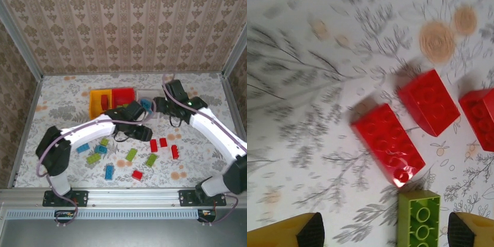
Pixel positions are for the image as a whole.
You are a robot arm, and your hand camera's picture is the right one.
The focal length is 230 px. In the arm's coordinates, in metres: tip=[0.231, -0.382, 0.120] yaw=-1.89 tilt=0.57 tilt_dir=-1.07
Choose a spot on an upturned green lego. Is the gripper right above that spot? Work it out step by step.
Upturned green lego: pixel (418, 228)
Going straight down, the gripper lands at: (334, 176)
Offset right in the picture ~ 0.067 m
Offset up in the picture ~ -0.047 m
Picture right, in the arm's axes = (cos(yaw), sin(yaw)) = (cos(-1.89), sin(-1.89)) = (-0.314, -0.949)
Picture up, in the arm's axes = (-sin(yaw), cos(yaw)) = (0.949, -0.314)
Move = offset right * picture right + offset up * picture up = 0.067 * (-0.314, -0.949) + (-0.047) * (0.949, -0.314) = (-0.066, -0.049) m
Target = tip + move = (0.231, -0.382) + (-0.066, -0.049) = (0.165, -0.431) m
Length of the move = sqrt((-0.066)**2 + (-0.049)**2) = 0.082 m
Lined up (within 0.02 m)? 0.082 >= 0.02, so no
